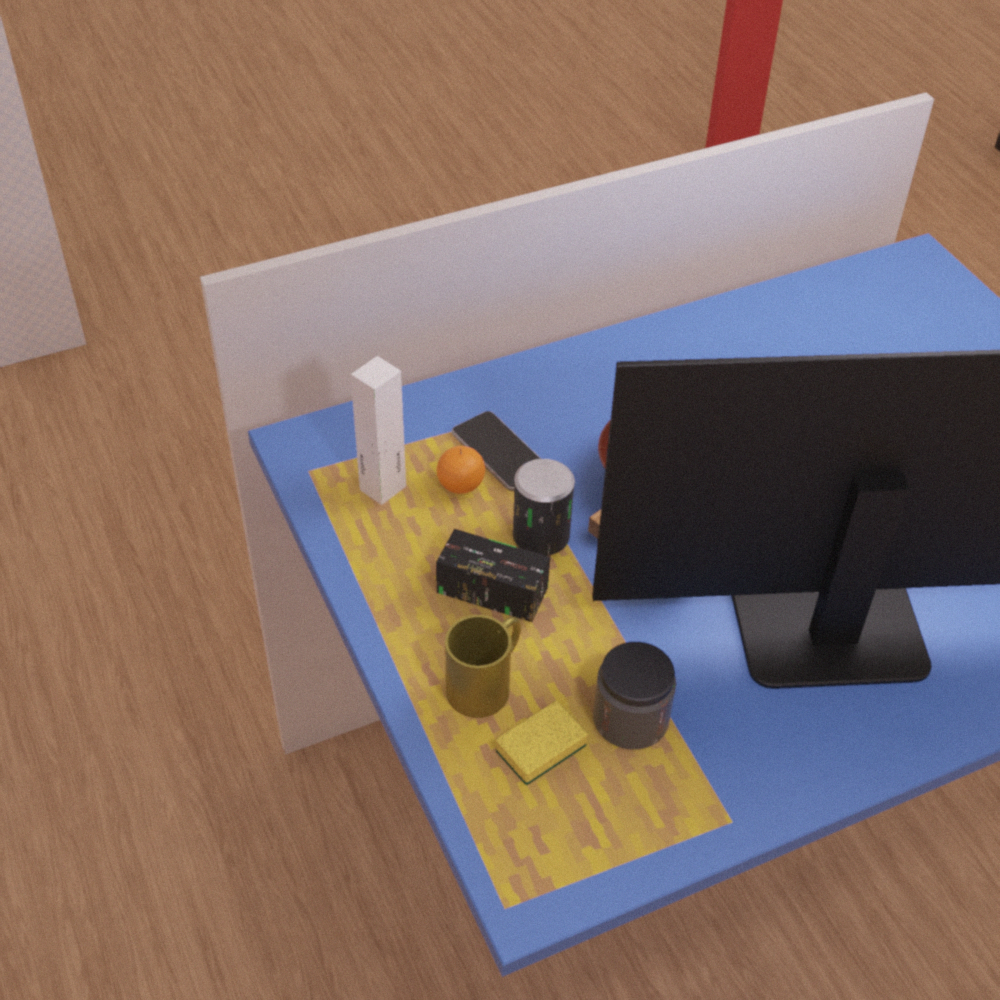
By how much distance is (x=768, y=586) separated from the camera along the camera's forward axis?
163.1cm

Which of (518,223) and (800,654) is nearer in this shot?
(800,654)

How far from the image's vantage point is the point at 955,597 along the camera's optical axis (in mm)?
1746

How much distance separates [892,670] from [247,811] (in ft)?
4.437

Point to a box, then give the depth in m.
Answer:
[379, 429], 1.738 m

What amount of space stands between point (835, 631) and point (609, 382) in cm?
53.3

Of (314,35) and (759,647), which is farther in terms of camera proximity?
(314,35)

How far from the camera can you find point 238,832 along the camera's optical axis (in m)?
2.535

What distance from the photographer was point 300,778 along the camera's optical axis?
261.4 centimetres

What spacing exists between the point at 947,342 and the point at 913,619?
0.556 metres

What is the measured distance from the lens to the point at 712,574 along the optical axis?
5.275 ft

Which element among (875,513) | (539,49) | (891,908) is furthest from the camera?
(539,49)

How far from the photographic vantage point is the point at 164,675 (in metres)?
2.769

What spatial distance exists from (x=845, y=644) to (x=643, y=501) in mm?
357

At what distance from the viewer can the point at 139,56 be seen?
437.5 cm

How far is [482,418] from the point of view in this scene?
193.9 cm

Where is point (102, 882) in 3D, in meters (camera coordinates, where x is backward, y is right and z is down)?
(-2.463, -0.702, 0.675)

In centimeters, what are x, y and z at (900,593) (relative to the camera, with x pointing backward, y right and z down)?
(-173.6, 49.8, 11.6)

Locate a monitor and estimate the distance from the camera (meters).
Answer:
[805,500], 1.525 meters
